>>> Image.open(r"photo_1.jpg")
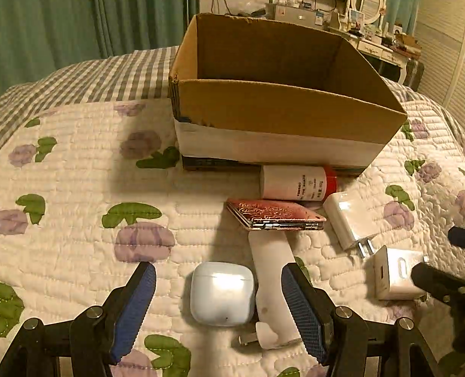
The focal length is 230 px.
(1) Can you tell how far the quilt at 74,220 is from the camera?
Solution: 18.0 cm
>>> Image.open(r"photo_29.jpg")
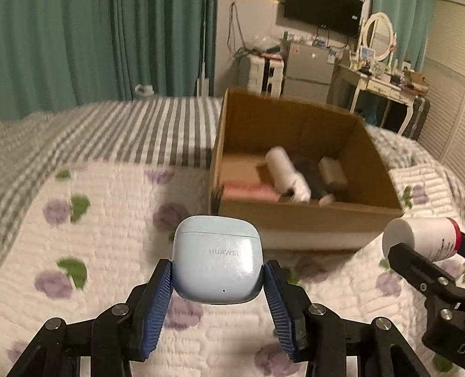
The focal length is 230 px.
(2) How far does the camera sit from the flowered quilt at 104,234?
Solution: 25.1 cm
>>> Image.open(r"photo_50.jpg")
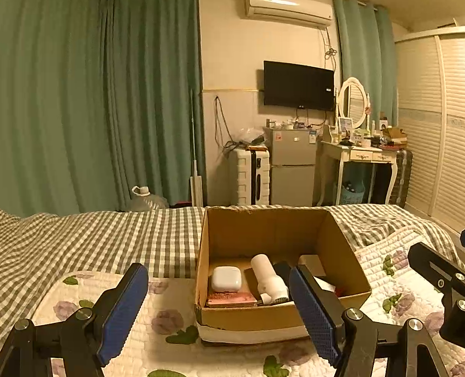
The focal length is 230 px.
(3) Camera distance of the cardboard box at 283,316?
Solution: 22.7 cm
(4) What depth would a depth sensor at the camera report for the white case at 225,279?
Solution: 35.6 cm
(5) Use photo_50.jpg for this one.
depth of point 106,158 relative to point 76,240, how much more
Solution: 154.8 cm
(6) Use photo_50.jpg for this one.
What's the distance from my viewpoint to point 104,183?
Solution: 188.8 cm
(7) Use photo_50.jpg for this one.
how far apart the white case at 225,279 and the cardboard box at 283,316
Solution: 14.6 cm
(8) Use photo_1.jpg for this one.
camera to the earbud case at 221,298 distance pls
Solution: 15.3 cm
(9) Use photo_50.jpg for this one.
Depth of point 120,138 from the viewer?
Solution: 206.7 cm
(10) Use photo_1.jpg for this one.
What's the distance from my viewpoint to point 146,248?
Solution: 17.9 cm
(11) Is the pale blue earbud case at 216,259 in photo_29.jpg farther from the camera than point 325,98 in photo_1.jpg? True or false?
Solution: false
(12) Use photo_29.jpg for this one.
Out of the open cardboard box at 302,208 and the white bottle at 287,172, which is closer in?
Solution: the open cardboard box
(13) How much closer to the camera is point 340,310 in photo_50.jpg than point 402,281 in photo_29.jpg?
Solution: 17.4 cm
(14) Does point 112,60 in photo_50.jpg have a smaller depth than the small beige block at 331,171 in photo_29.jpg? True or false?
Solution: false
